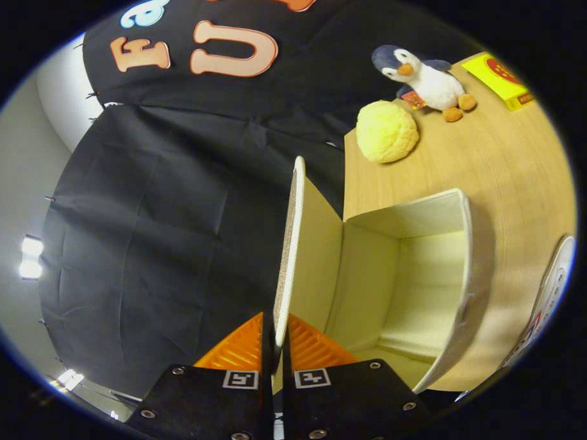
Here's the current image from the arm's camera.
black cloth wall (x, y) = [161, 233]
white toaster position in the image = white toaster not found
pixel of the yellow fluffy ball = [387, 131]
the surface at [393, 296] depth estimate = 0.356 meters
